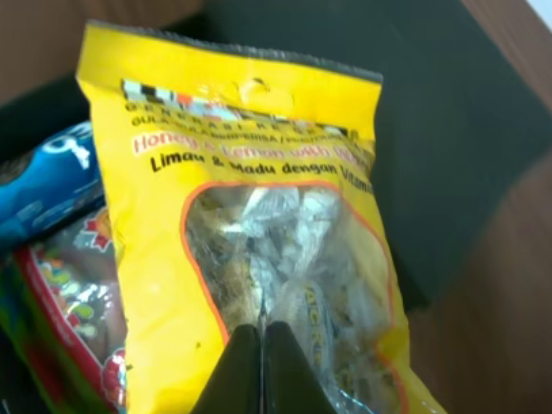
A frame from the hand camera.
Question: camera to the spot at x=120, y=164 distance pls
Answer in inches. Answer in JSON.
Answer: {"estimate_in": 4.8}

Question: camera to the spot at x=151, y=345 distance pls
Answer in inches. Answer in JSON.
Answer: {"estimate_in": 4.2}

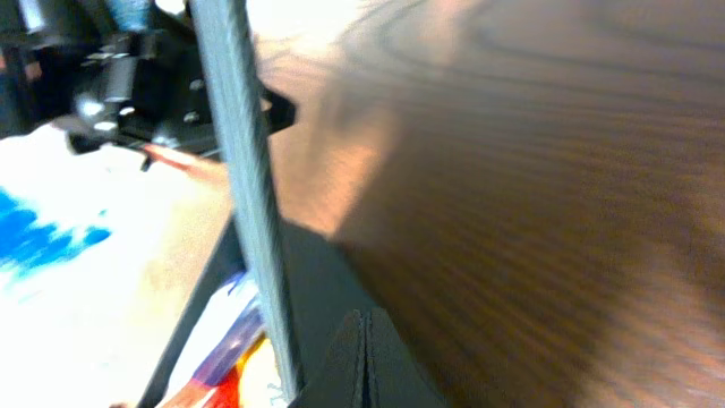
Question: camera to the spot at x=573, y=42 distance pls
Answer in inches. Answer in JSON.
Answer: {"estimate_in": 7.5}

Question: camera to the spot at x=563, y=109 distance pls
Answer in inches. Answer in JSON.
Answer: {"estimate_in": 7.2}

